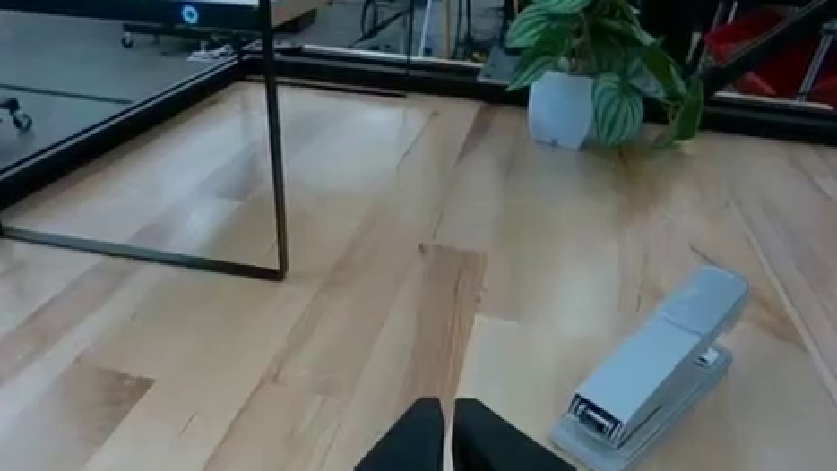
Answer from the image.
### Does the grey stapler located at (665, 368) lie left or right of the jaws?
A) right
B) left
A)

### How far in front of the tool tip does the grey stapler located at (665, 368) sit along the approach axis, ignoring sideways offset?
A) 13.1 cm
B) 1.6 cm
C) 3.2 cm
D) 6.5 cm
A)

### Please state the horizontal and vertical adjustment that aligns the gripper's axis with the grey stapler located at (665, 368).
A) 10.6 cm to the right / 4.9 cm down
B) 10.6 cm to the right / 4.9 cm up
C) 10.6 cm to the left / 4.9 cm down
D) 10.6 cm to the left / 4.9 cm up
A)

